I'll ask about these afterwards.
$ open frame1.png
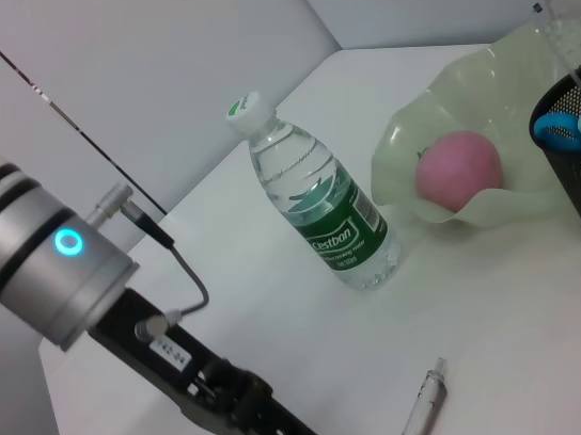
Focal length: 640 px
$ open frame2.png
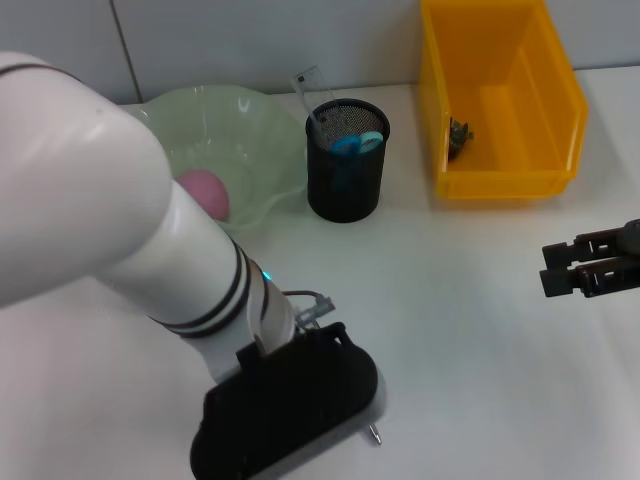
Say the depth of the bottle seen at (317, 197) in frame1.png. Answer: 46.9 cm, roughly.
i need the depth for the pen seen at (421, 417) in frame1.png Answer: Looks like 39.4 cm.
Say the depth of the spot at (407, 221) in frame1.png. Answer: 54.9 cm or so.
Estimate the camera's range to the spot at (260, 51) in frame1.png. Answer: It's roughly 94.6 cm from the lens.
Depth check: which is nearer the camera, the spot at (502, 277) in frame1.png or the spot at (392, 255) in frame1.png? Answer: The spot at (502, 277) in frame1.png is nearer.
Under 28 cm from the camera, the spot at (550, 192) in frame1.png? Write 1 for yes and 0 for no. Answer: 0
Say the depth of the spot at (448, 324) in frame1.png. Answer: Depth: 43.6 cm.
